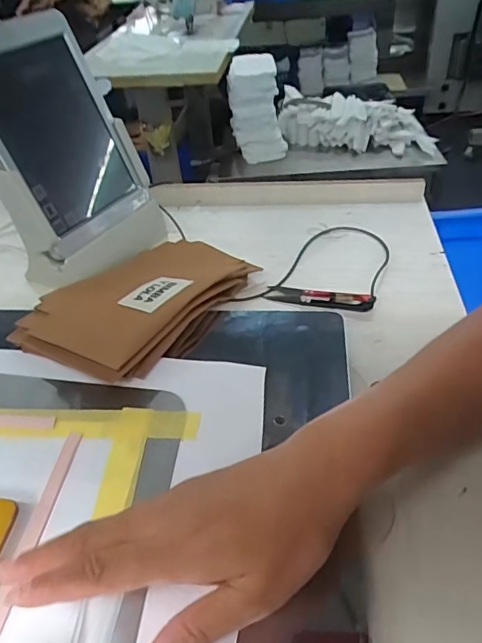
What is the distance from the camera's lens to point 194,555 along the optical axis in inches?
9.32

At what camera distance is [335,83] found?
8.528 ft

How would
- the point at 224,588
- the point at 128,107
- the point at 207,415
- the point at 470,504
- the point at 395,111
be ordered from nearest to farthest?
the point at 224,588 < the point at 470,504 < the point at 207,415 < the point at 395,111 < the point at 128,107

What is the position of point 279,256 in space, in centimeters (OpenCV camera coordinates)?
(4.4, -7.4, 57.2)

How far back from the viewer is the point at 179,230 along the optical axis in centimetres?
60.3

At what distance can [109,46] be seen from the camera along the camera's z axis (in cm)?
176.2

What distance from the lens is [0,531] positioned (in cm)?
29.3

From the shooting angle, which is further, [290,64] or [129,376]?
[290,64]

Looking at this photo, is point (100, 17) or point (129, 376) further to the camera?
point (100, 17)

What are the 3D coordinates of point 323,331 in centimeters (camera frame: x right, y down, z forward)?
(7.0, 0.8, 43.0)

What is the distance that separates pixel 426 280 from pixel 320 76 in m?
2.37

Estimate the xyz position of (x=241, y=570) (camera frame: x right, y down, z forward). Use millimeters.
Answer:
(0, 117, 236)

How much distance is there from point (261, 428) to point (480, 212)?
1.632 ft

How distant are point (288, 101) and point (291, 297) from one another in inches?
56.01

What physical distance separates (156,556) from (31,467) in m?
0.15

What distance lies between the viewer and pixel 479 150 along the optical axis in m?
2.44

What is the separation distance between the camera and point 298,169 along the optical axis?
59.98 inches

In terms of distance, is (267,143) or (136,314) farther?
(267,143)

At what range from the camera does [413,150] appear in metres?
1.57

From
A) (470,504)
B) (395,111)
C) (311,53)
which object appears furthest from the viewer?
(311,53)

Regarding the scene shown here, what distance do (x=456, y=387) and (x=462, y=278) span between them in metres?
0.47

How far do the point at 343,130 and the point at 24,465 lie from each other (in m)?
1.53

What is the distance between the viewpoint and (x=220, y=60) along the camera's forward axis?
1707mm
